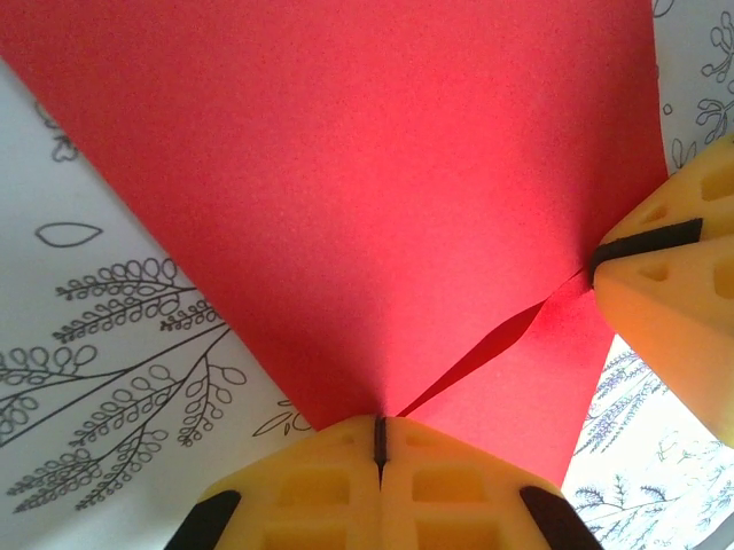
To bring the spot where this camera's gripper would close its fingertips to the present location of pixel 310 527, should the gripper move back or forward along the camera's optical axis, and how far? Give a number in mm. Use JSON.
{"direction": "back", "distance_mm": 37}

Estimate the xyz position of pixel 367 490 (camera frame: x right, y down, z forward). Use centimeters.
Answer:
(0.0, 3.0, 6.2)

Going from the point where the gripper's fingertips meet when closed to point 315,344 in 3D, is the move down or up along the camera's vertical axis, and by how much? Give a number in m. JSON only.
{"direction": "up", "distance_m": 0.022}

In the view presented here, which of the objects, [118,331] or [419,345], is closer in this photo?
[118,331]

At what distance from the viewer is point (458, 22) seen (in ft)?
0.23

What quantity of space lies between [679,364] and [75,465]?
107 mm

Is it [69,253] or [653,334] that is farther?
[653,334]

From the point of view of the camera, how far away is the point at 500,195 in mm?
86

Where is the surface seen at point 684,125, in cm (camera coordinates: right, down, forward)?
(7.2, -3.5, 10.2)

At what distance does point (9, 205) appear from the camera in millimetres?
54

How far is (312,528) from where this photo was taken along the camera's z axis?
57mm

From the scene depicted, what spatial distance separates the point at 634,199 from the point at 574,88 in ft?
0.11

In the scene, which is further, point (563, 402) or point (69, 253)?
point (563, 402)

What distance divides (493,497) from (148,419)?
0.179 ft

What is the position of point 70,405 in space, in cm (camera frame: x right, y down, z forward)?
(-4.5, 1.9, 6.6)

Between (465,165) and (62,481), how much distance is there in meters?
0.08

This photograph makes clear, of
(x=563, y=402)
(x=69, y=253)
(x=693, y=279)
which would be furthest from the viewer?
(x=563, y=402)

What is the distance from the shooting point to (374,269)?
0.262 ft

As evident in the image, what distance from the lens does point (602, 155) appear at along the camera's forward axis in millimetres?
94

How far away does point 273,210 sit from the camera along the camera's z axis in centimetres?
6.8

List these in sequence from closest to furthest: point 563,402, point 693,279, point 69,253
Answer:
point 69,253, point 693,279, point 563,402

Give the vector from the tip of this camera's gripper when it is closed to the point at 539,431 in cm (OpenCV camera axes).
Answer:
(4.4, 0.8, 2.7)

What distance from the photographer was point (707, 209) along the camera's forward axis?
0.288 feet

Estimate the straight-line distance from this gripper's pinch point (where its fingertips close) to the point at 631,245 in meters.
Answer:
0.07

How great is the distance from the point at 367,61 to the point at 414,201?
2.4 centimetres

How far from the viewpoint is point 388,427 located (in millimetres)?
82
